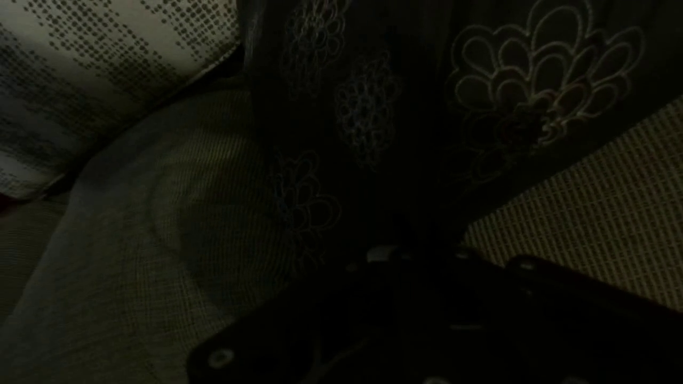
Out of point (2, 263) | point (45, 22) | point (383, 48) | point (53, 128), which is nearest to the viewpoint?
point (383, 48)

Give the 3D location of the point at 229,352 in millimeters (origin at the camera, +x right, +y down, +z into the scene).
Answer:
(-25, 35, 87)

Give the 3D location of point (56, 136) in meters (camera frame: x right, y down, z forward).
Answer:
(-0.424, -0.085, 0.576)

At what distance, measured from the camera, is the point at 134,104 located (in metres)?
0.550

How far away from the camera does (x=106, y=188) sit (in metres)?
0.527

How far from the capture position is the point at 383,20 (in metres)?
0.165

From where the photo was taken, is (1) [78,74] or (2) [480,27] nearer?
(2) [480,27]

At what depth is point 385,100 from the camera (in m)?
0.162

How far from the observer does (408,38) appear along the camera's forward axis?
0.508 feet

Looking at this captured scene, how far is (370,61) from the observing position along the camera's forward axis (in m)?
0.170

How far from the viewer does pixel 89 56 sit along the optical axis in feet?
1.611

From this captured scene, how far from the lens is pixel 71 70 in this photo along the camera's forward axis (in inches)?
19.79

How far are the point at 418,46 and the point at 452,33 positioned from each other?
15 millimetres

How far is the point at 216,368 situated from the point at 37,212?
0.851m

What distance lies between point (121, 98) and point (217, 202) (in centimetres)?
24.7

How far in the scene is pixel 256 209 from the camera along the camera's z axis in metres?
0.420

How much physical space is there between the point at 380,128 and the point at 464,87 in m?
0.038

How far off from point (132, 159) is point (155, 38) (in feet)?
0.528

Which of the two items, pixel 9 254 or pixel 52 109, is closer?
pixel 52 109

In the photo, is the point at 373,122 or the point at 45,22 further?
the point at 45,22

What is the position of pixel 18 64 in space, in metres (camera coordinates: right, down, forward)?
(-0.413, -0.165, 0.496)

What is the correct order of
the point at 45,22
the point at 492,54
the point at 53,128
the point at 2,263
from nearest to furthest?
the point at 492,54 < the point at 45,22 < the point at 53,128 < the point at 2,263

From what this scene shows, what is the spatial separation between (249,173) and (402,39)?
12.83 inches
